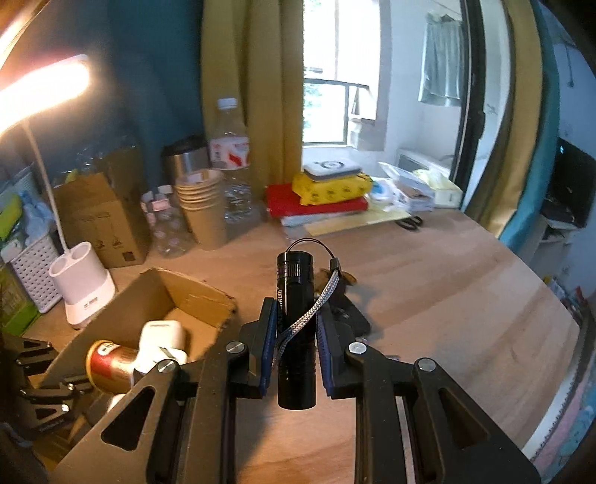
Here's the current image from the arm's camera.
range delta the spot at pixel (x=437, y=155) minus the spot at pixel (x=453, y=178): 1.107 m
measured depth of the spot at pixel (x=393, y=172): 0.444 m
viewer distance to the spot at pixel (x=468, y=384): 0.155 m
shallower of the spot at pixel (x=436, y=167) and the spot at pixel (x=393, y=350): the spot at pixel (x=393, y=350)
